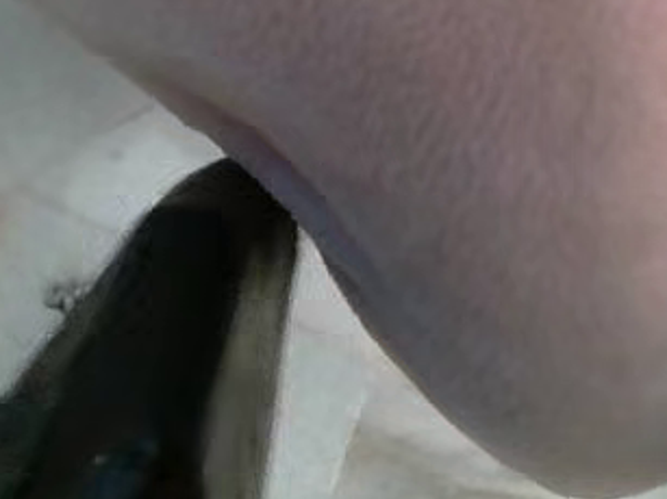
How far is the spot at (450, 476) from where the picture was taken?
approx. 0.72 metres
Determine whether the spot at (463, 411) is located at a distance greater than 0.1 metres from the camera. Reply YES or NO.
NO
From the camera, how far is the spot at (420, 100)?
approx. 0.06 metres
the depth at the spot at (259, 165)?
approx. 0.07 metres
